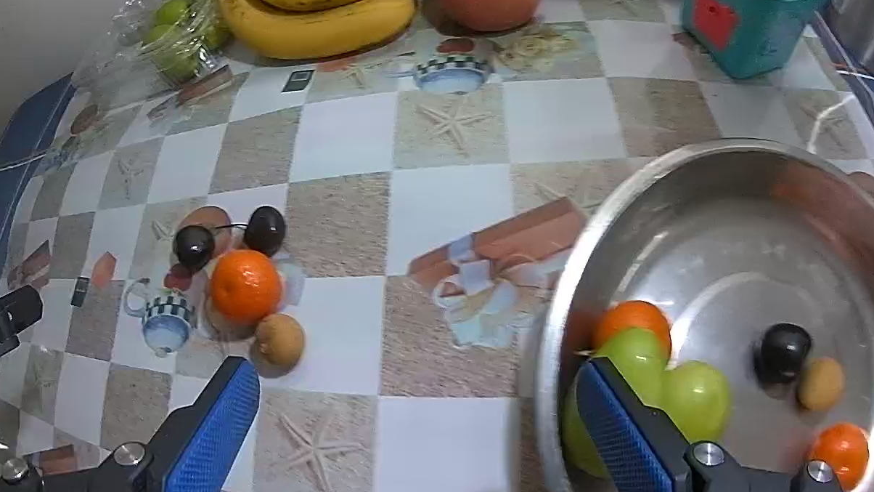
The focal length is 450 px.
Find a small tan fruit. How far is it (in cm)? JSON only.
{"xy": [277, 337], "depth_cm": 20.5}
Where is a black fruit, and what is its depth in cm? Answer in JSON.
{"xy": [781, 353], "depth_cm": 14.6}
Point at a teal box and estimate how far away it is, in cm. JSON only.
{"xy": [749, 32], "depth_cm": 19.2}
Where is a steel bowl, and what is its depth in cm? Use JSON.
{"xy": [737, 235], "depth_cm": 18.9}
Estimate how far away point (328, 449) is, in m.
0.199
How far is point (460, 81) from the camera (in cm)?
27.0
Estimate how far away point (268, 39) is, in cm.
30.4
